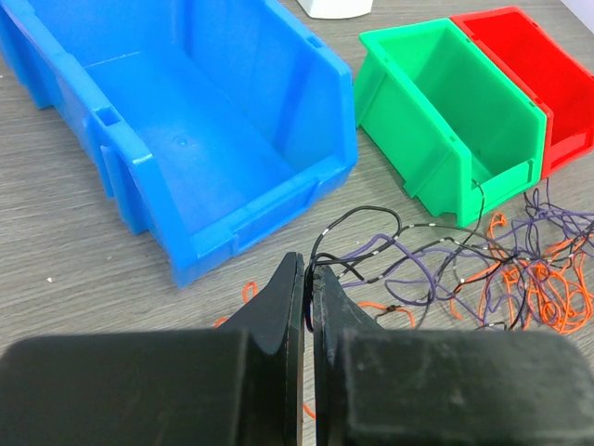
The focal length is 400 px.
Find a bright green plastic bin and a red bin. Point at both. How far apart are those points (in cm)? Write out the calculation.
Bright green plastic bin: pixel (475, 121), depth ≈ 40.5 cm
Red bin: pixel (565, 90), depth ≈ 43.8 cm
Gap across the image ≈ 12.1 cm
Depth gap = 43.8 - 40.5 = 3.3 cm
Straight-line distance = √(gap across the image² + depth gap²) = √(12.1² + 3.3²) = 12.5 cm
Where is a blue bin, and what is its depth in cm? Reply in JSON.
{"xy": [196, 88], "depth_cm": 36.2}
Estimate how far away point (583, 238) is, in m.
0.40
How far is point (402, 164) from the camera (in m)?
0.37
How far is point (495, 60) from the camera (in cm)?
38.1
